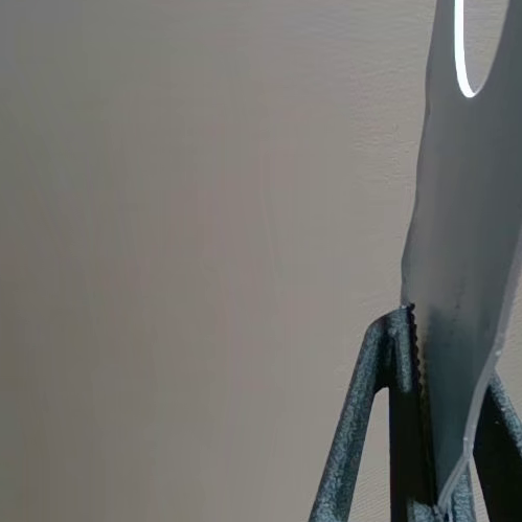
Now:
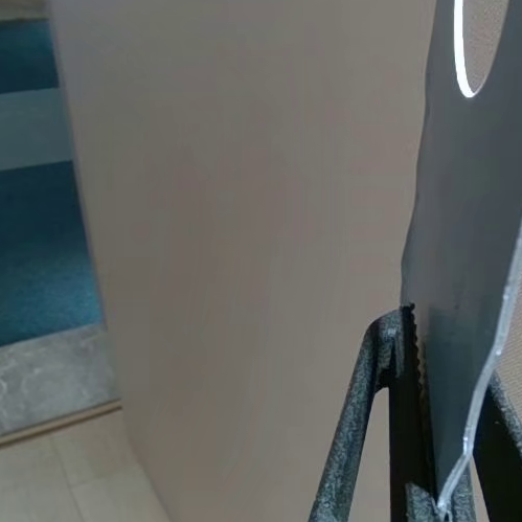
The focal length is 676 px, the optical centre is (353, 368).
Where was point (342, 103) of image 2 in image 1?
[126, 217]
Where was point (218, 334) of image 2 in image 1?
[50, 455]
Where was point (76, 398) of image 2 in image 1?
out of view
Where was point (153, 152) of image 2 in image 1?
out of view
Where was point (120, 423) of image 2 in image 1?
out of view
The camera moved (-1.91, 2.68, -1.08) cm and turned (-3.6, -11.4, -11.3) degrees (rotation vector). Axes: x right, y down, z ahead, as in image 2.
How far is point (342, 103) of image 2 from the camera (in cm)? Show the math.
Match in image 1: (126, 217)
Lens distortion: small
Without the rotation = (126, 217) rotated by (3.6, 11.4, 11.3) degrees = (301, 151)
Parallax in y = 151 - 103 = 48 px
Pixels from centre = 151 - 368 = -217 px
Depth = (focal length × move down - pixels from centre × move ahead) / parallax = (676 × 2.68 - (-217) × (-1.08)) / 48 = (1811.68 - 234.36) / 48 = 1577.32 / 48 = 32.9 cm
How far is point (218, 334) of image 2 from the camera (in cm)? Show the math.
Match in image 1: (50, 455)
Lens distortion: small
Without the rotation = (50, 455) rotated by (3.6, 11.4, 11.3) degrees = (194, 364)
Parallax in y = 364 - 334 = 30 px
Pixels from centre = 364 - 368 = -4 px
Depth = (focal length × move down - pixels from centre × move ahead) / parallax = (676 × 2.68 - (-4) × (-1.08)) / 30 = (1811.68 - 4.32) / 30 = 1807.36 / 30 = 60.2 cm
